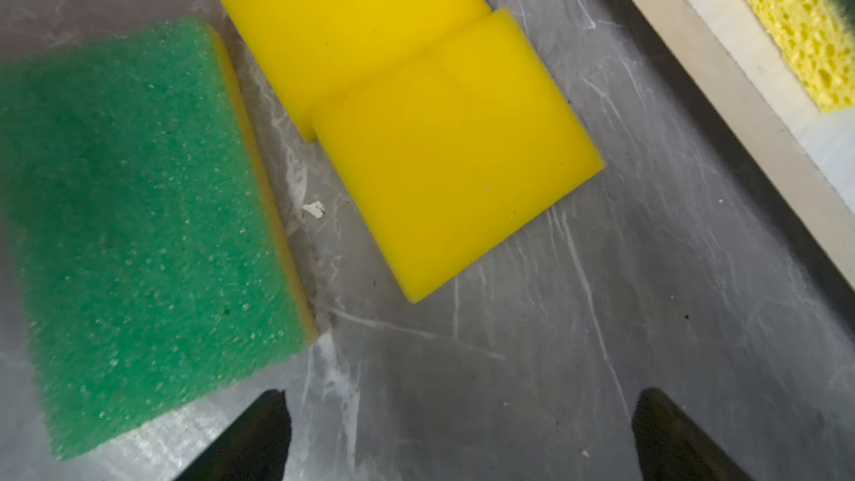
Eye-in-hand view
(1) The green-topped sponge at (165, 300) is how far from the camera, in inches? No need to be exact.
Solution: Approx. 5 in.
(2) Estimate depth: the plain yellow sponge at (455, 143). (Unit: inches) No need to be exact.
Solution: Approx. 6 in.
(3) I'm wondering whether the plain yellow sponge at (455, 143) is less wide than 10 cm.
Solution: Yes.
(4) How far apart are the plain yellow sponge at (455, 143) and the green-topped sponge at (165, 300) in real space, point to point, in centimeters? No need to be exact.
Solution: Approx. 10 cm.
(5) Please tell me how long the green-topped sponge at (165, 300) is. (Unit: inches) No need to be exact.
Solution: Approx. 4 in.
